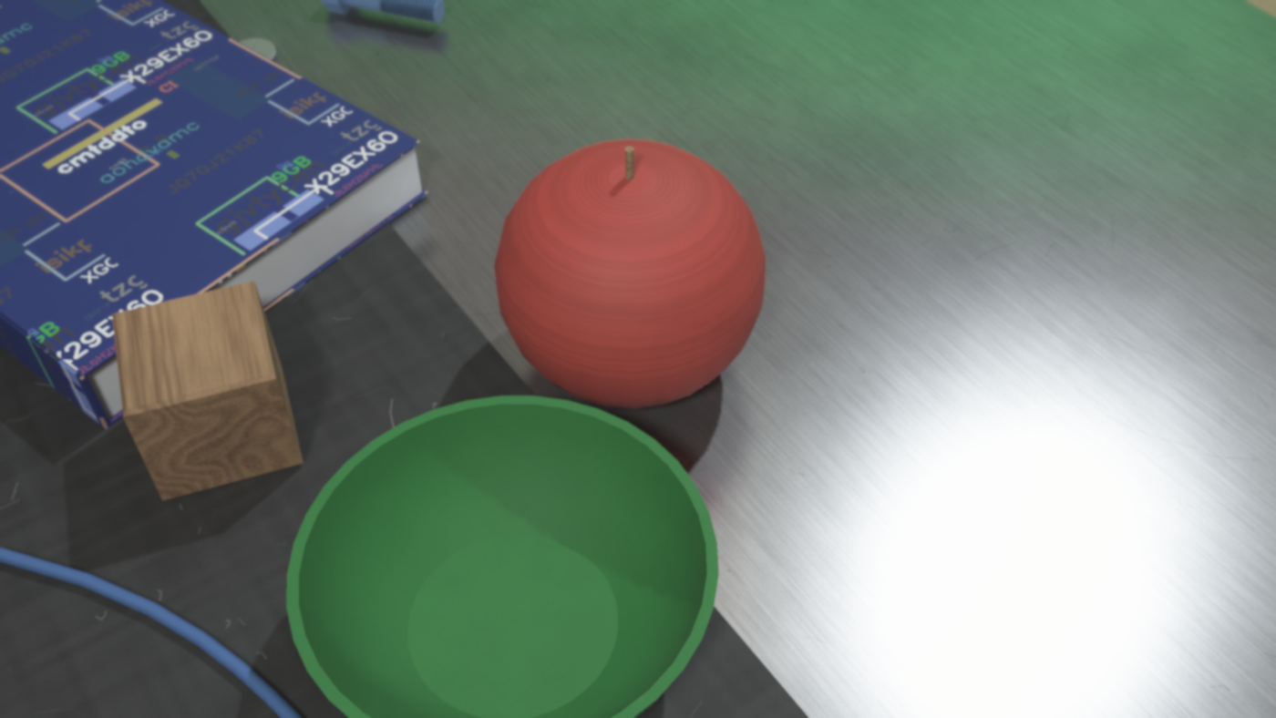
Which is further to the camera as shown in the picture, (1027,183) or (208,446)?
(1027,183)

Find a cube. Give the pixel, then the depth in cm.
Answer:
[204, 390], 35.5 cm

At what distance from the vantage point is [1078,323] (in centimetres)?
43.1

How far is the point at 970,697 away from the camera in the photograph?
33.9cm

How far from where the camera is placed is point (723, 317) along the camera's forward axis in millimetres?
365

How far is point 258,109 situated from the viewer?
0.469m

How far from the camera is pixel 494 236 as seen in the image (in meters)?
0.461

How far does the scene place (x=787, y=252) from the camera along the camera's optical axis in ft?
1.493

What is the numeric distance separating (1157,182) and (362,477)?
318 mm

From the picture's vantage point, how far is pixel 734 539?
37.3 cm

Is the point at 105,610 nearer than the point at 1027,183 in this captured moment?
Yes

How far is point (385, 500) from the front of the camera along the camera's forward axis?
0.355 metres

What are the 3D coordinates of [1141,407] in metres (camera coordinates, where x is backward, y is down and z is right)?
(-0.407, 0.016, 0.161)

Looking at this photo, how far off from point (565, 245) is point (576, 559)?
8.9cm

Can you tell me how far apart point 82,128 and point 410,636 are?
0.242m

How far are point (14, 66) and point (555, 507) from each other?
0.954 feet

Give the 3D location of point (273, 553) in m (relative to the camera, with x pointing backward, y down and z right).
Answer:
(-0.369, 0.056, -0.105)

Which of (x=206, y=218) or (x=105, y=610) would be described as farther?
(x=206, y=218)
